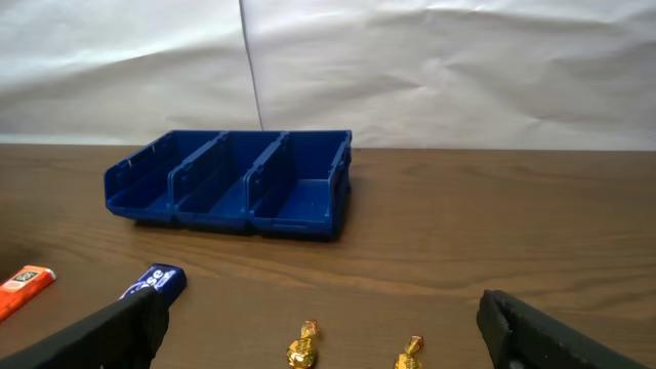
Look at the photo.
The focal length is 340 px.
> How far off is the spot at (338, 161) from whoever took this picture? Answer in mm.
~390 mm
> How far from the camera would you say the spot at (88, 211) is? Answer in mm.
~495 mm
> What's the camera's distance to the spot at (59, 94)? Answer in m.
~0.70 m
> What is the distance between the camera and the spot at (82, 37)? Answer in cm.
~62 cm
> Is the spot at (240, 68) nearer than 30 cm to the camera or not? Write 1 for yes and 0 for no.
0
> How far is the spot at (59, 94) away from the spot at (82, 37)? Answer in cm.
~15 cm
